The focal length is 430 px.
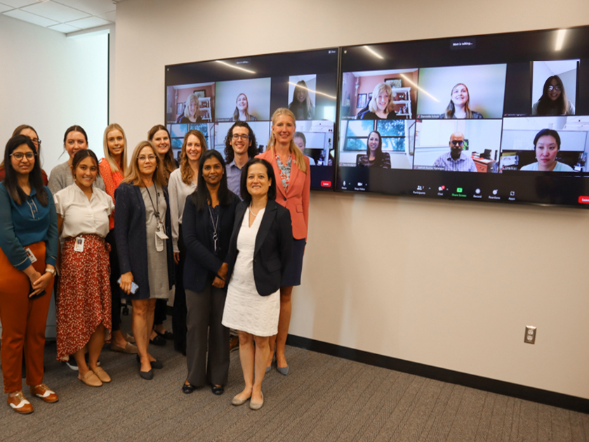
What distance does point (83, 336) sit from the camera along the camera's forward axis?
9.09ft

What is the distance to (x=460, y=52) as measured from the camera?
285cm

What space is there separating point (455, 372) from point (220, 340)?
5.53 feet

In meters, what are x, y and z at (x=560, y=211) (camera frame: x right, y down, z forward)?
(1.68, -0.06, 2.73)

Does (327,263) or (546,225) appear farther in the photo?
(327,263)

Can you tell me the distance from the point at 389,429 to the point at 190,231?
1648mm

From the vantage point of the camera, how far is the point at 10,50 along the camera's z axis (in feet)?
17.2

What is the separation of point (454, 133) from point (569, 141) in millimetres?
663

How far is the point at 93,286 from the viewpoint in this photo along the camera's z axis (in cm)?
278

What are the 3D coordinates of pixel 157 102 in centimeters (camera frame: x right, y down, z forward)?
(-137, -119, 430)

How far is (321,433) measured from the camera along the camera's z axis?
2.40m

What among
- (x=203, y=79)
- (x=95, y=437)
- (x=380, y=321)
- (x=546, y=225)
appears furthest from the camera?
(x=203, y=79)

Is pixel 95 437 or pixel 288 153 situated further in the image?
pixel 288 153

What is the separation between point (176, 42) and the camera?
13.5 feet

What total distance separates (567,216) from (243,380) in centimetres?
238

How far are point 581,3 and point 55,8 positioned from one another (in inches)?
198

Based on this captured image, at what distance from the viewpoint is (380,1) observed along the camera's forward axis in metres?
3.12

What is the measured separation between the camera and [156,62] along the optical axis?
4269 mm

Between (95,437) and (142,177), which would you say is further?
(142,177)

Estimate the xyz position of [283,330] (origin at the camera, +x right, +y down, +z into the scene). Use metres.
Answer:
(-0.08, 0.81, 3.17)

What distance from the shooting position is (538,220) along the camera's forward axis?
2.79 meters

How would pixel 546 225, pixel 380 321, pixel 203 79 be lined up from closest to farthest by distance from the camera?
pixel 546 225 → pixel 380 321 → pixel 203 79

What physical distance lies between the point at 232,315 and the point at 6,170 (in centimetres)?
150
